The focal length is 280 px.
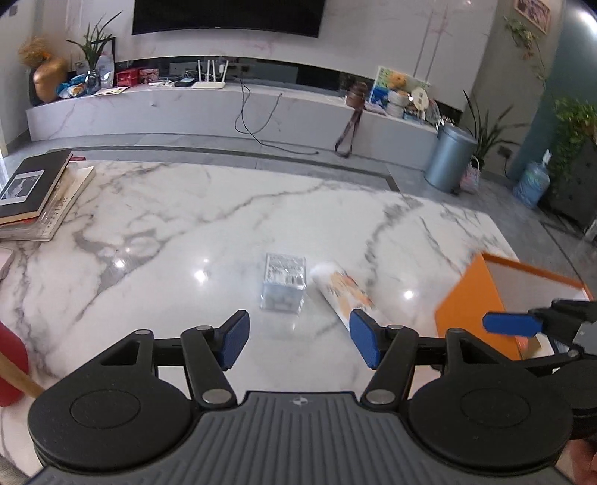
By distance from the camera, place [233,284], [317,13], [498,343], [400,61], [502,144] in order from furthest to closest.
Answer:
[502,144]
[400,61]
[317,13]
[233,284]
[498,343]

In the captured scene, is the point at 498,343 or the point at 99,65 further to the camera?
the point at 99,65

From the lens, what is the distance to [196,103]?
1422 millimetres

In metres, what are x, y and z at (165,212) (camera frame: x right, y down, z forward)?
(-0.211, -0.058, 0.400)

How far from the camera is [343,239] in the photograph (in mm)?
423

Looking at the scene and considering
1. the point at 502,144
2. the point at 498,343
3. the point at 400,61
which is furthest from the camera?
the point at 502,144

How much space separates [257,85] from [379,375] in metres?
1.809

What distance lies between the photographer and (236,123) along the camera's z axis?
152.6cm

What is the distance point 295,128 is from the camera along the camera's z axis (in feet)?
5.129

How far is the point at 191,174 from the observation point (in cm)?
48.8

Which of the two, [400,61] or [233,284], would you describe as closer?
[233,284]

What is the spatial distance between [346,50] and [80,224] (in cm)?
175.2

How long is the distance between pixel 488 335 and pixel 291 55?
1.809m

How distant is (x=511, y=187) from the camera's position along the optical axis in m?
2.049

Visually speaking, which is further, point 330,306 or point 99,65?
point 99,65

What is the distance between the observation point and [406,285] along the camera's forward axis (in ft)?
1.235

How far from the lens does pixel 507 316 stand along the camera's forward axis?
16.7cm

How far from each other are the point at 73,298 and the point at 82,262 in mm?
62

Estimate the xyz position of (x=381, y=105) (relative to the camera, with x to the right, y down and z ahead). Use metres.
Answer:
(0.551, -0.972, 1.639)

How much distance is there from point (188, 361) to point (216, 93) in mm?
1675

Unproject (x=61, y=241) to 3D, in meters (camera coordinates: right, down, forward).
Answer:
(-0.366, -0.012, 0.311)

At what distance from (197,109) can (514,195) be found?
2.684 metres

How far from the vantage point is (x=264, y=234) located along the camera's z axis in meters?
0.401
